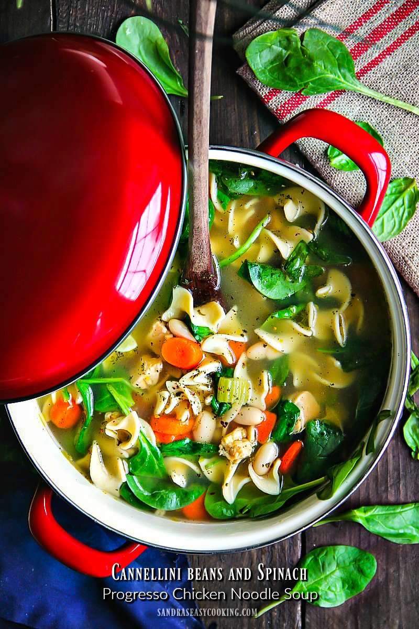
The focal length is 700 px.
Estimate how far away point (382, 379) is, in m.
0.413
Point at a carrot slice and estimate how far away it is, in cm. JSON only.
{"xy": [172, 425], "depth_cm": 42.6}
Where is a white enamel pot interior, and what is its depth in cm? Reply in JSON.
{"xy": [240, 527], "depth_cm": 41.4}
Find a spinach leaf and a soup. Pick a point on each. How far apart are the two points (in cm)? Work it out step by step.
Spinach leaf: pixel (332, 576), depth ≈ 43.9 cm
Soup: pixel (239, 366), depth ≈ 42.6 cm
Gap in the image plane ≈ 14.5 cm
Depth gap = 43.9 − 42.6 = 1.3 cm
Distance = √(gap in the image plane² + depth gap²) = √(14.5² + 1.3²) = 14.6 cm
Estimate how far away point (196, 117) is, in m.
0.305
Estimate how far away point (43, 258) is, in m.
0.305
